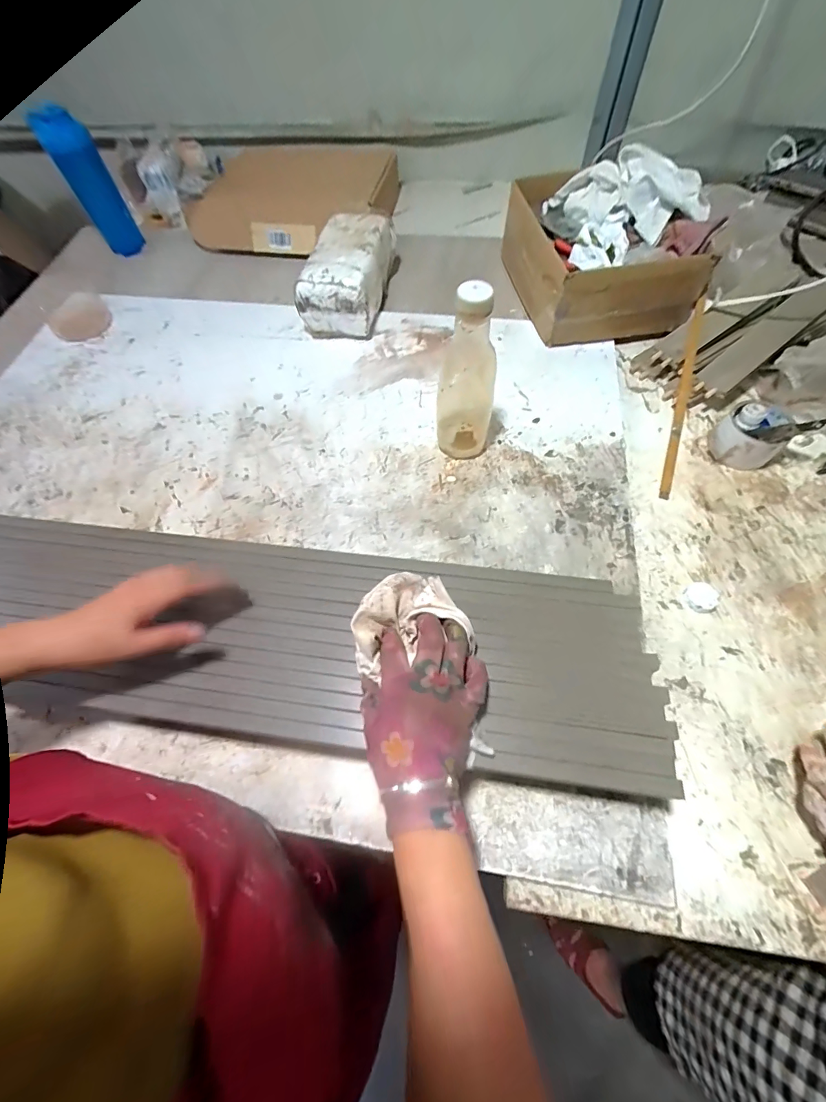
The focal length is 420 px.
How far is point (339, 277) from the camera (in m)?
0.693
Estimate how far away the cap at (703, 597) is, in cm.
50.9
